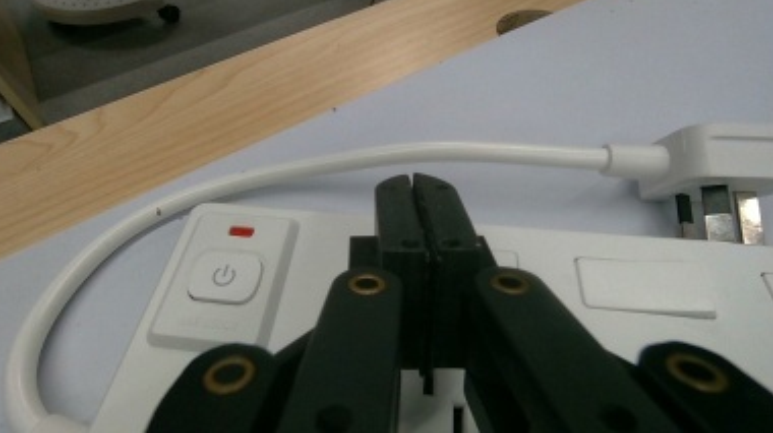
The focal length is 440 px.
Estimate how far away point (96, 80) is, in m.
1.316
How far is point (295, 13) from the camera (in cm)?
150.3
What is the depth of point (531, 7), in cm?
27.9
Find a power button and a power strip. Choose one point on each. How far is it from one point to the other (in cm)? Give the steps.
Power button: pixel (226, 271), depth ≈ 11.1 cm
Power strip: pixel (649, 289), depth ≈ 10.5 cm
Offset in the image plane ≈ 10.3 cm
Depth offset = 11.1 - 10.5 = 0.6 cm
Distance = sqrt(offset in the image plane^2 + depth offset^2) = sqrt(10.3^2 + 0.6^2) = 10.3 cm
